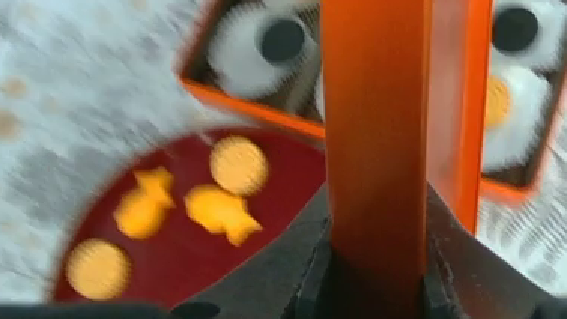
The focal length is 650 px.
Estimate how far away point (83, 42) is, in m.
0.64
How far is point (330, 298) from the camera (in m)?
0.10
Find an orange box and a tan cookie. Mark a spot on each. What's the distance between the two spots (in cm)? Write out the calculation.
Orange box: at (288, 107), depth ≈ 56.2 cm
Tan cookie: at (97, 268), depth ≈ 55.4 cm
Difference in the image plane ≈ 21.3 cm
Depth difference = 56.2 - 55.4 = 0.8 cm
Straight-line distance = √(difference in the image plane² + depth difference²) = √(21.3² + 0.8²) = 21.3 cm
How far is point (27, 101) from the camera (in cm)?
62.2
